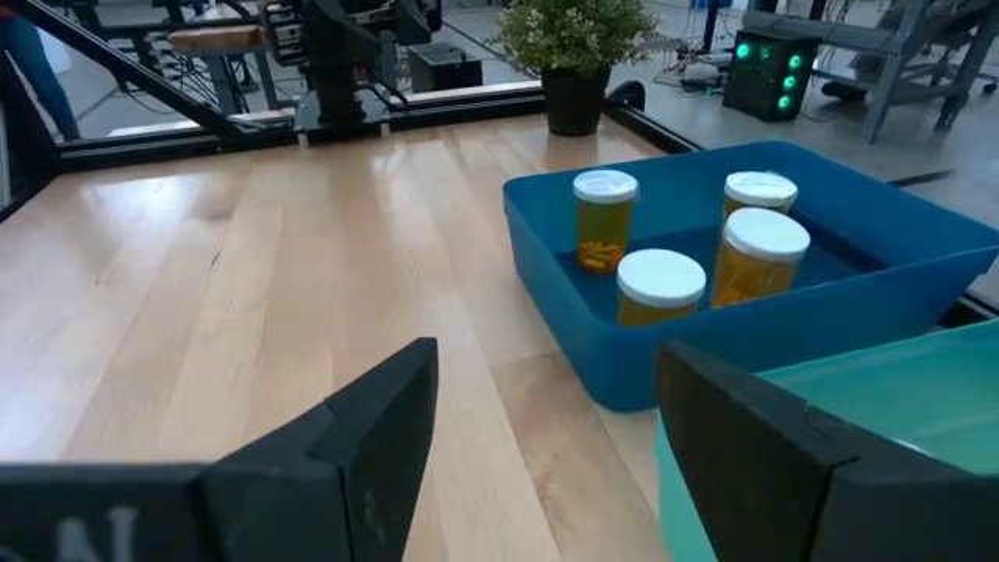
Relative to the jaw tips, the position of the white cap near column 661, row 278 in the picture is higher.
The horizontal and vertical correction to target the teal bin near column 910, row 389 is 0.18 m right and 0.07 m down.
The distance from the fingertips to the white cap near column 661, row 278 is 0.16 m.
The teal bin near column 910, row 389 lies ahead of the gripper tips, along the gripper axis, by 0.10 m.
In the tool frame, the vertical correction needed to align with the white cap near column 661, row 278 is 0.03 m down.
